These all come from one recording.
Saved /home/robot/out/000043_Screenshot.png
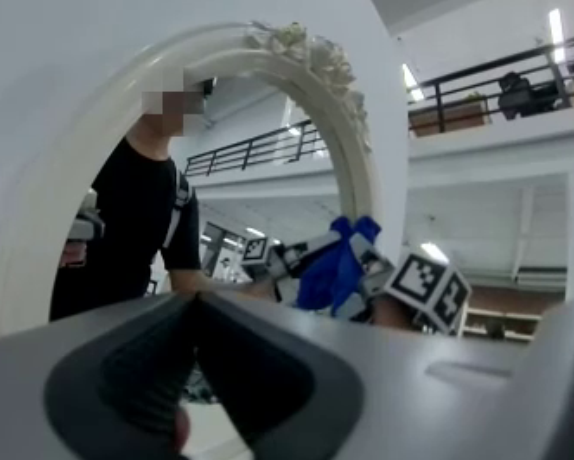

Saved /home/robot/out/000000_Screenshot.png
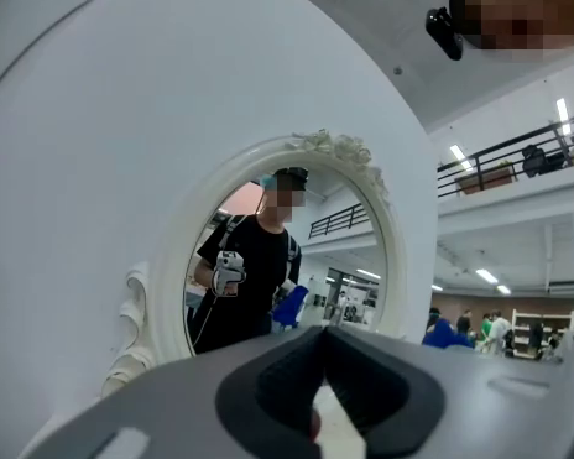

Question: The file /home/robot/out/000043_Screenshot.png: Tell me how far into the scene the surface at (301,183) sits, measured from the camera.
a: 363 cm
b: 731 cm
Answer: a

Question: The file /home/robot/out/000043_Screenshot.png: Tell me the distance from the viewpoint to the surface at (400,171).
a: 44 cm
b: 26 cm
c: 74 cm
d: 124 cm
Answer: c

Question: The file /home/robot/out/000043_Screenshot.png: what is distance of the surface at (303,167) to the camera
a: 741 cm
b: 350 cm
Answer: b

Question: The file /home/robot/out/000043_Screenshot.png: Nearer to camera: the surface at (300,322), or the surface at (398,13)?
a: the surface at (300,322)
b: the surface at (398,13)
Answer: a

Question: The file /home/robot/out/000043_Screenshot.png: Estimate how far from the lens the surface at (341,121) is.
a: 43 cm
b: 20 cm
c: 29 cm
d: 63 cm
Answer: a

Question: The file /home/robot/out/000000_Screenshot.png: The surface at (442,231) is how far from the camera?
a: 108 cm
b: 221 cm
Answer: b

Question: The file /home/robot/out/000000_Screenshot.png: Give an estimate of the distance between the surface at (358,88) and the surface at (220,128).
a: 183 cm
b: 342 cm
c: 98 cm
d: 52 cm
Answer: d

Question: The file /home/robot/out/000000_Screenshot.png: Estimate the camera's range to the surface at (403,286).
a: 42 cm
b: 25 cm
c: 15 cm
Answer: a

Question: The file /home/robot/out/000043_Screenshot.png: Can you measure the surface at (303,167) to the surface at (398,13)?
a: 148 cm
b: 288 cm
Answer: b

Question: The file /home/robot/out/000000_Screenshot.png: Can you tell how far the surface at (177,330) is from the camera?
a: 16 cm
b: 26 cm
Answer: b

